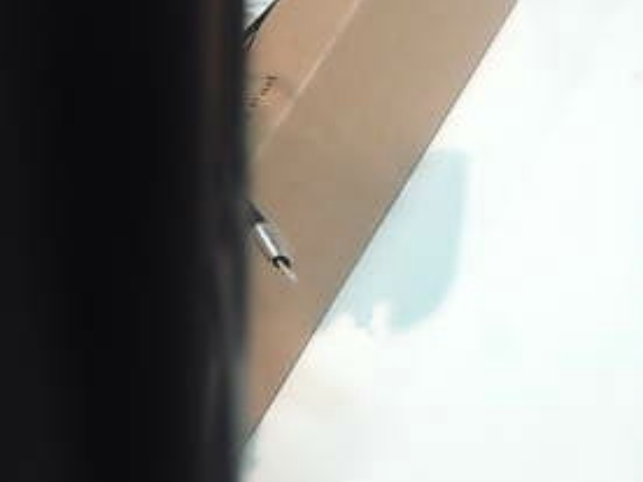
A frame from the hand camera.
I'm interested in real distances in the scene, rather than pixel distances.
(1) I want to know how far the spot at (418, 161) is from the spot at (597, 206). A rough figure will do. Spell it out.
Solution: Four inches.
(2) what depth is the spot at (418, 161) at
A rough figure will do. Spell it out.
Solution: Eighteen inches.
(3) Guess how far the spot at (492, 61) is from the lens. A rough figure will do. Spell it out.
Solution: Eighteen inches.
(4) Not the pixel distance, the real one: how far is the spot at (457, 273) from the spot at (301, 189)? A rough figure will do. Spell it out.
Solution: Three inches.
(5) The spot at (509, 287) — depth? A rough figure will do. Spell it out.
Solution: Fifteen inches.
